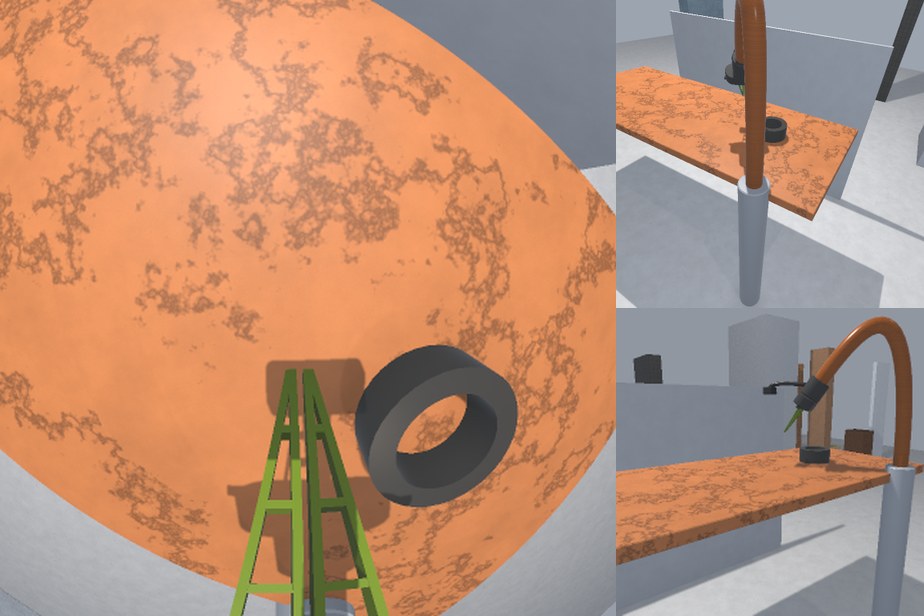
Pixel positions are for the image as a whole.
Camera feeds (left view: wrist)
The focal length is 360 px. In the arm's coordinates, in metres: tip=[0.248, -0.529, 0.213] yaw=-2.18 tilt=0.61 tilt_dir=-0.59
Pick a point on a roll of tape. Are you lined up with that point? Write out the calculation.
Roll of tape: at (456, 453)
Spot straight below the gripper: (288, 307)
Gap right in the image ~ 0.130 m
Gap up in the image ~ -0.115 m
Image right, in the arm's axes = (cos(yaw), sin(yaw)) = (cos(-2.18), sin(-2.18)) = (-0.572, -0.820)
Image up, in the arm's axes = (-sin(yaw), cos(yaw)) = (0.820, -0.572)
Move = gap right * image right + gap up * image up = 0.130 * (-0.572, -0.820) + (-0.115) * (0.820, -0.572) = (-0.169, -0.041) m
Target = tip + move = (0.248, -0.529) + (-0.169, -0.041) = (0.079, -0.570) m
Distance to move = sqrt((-0.169)**2 + (-0.041)**2) = 0.174 m
Lined up (within 0.02 m)? 0.174 >= 0.02, so no
